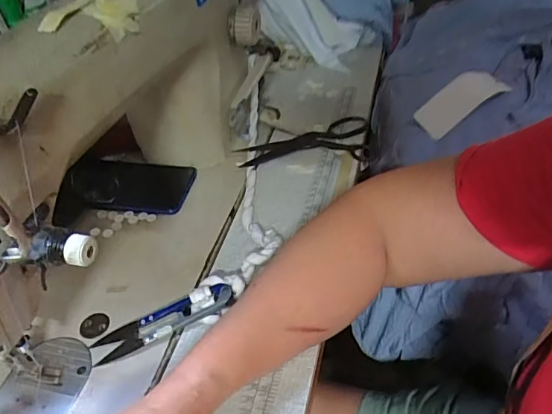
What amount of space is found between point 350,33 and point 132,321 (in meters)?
0.63

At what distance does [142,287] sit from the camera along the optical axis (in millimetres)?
428

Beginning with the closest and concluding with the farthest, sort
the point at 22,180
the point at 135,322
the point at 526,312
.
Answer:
the point at 22,180, the point at 135,322, the point at 526,312

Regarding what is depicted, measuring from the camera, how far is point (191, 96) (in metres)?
0.50

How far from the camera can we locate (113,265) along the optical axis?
0.45 meters

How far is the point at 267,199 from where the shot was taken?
0.51m

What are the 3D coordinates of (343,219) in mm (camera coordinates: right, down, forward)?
(54, 10, 381)

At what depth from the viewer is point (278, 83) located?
72.3 centimetres

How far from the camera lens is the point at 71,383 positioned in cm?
36.3

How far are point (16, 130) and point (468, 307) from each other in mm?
462

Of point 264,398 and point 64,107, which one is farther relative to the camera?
point 264,398

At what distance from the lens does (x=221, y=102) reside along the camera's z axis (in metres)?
0.56

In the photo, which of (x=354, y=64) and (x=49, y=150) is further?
(x=354, y=64)

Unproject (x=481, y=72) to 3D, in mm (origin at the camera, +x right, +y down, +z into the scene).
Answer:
(261, -170, 596)

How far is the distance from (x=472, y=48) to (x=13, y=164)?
0.60m

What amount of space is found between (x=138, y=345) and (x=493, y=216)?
0.935 ft

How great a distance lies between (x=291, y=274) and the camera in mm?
351

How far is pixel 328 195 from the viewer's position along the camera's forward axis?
51.2 cm

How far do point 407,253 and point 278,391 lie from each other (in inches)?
5.67

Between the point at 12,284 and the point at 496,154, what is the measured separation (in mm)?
327

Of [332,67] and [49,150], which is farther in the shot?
[332,67]

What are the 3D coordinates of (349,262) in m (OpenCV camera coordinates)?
(0.057, 0.043, 0.361)

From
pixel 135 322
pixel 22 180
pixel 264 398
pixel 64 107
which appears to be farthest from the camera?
pixel 135 322
